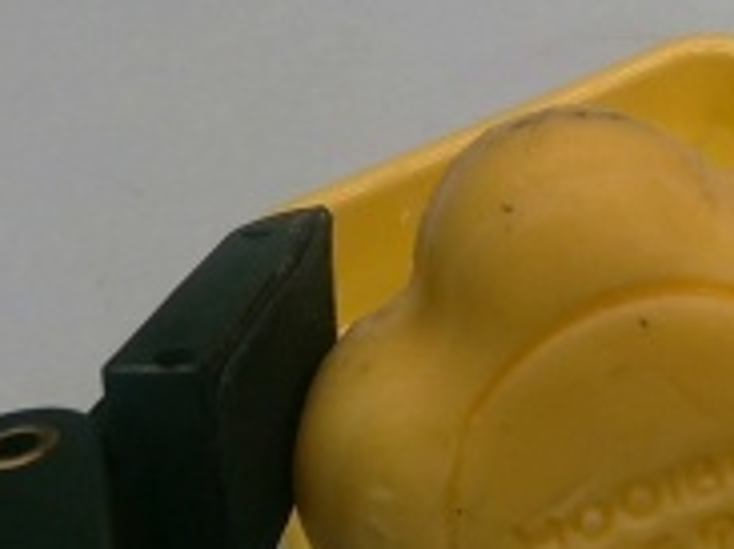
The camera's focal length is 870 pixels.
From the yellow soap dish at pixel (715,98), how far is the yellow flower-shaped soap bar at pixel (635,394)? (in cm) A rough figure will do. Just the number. 14
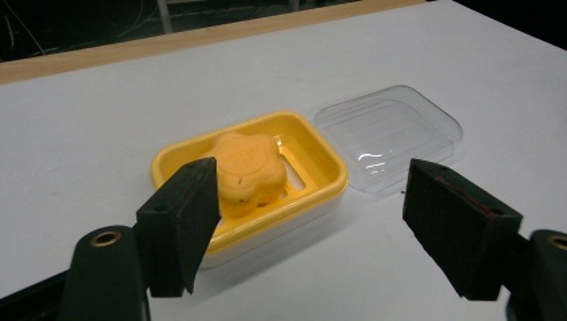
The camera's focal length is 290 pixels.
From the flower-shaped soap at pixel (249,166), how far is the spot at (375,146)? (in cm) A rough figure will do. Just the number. 14
